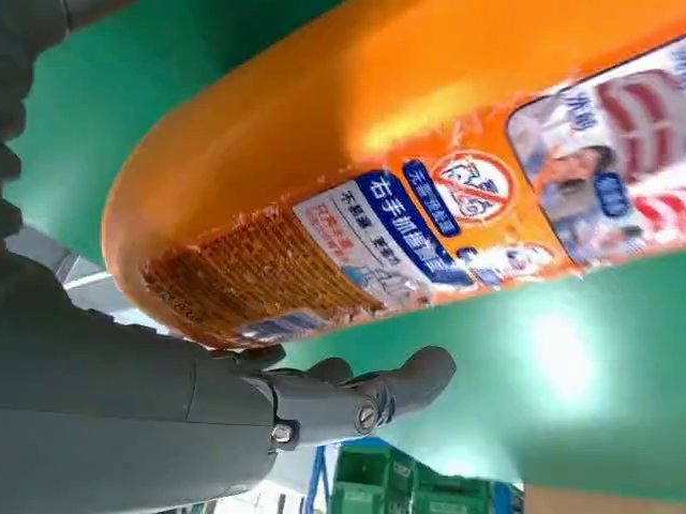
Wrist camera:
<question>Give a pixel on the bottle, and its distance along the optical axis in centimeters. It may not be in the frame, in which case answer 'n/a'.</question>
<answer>(x=438, y=161), 8.9 centimeters</answer>
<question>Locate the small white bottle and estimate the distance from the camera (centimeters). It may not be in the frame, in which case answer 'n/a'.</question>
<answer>n/a</answer>
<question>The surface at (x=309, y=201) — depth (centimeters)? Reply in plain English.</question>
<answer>The image puts the surface at (x=309, y=201) at a depth of 10.3 centimeters.</answer>
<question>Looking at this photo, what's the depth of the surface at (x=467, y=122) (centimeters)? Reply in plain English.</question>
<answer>From the viewpoint of this photo, the surface at (x=467, y=122) is 8.3 centimeters away.</answer>
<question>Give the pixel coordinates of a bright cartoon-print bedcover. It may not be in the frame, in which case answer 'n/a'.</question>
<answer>n/a</answer>
